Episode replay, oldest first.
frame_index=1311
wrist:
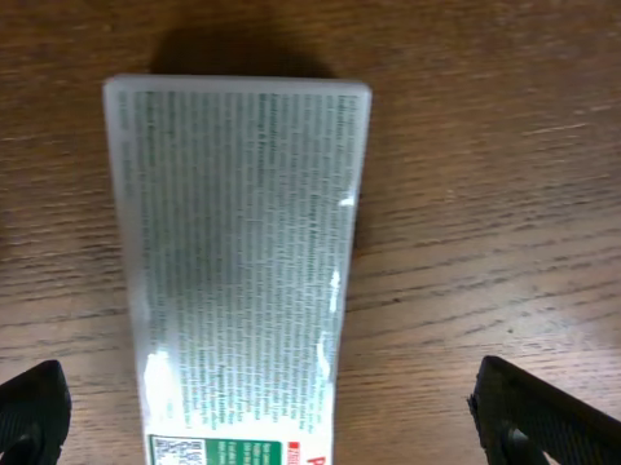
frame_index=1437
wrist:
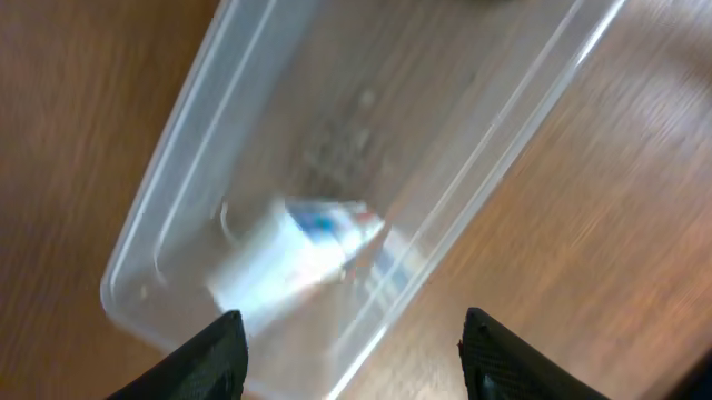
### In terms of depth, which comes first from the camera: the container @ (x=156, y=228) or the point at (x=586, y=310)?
The container @ (x=156, y=228)

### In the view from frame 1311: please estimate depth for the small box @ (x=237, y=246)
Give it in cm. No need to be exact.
Approx. 9 centimeters

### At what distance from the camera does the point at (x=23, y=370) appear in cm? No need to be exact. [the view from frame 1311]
Approx. 12 centimeters

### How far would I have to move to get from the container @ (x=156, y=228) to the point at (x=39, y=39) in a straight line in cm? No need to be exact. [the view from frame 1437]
Approx. 18 centimeters

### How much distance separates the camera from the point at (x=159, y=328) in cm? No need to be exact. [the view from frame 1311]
Approx. 9 centimeters

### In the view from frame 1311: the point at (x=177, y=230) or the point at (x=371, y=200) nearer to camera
The point at (x=177, y=230)

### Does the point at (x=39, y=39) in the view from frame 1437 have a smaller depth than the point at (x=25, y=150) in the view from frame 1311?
No

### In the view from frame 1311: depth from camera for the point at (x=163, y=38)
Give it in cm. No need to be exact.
Approx. 10 centimeters

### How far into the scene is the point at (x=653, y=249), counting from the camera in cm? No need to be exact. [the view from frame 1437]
Approx. 27 centimeters

